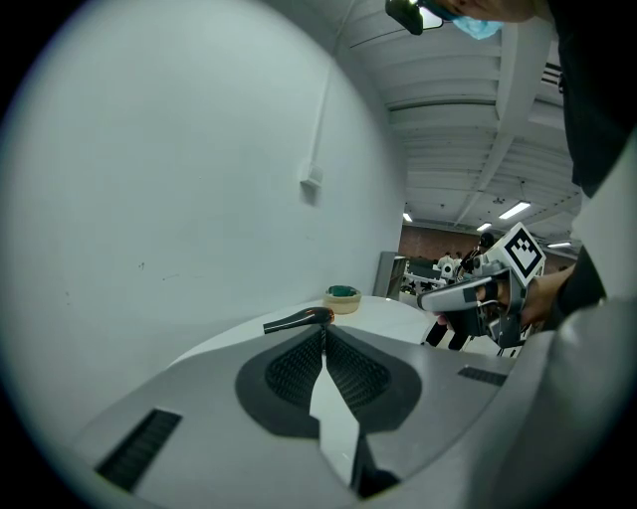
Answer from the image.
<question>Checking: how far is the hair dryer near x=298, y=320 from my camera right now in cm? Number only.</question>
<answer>44.6</answer>
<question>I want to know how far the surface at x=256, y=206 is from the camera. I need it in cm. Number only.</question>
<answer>46.2</answer>
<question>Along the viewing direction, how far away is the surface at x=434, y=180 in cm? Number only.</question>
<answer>246.4</answer>
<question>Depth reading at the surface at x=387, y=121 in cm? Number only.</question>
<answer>123.1</answer>
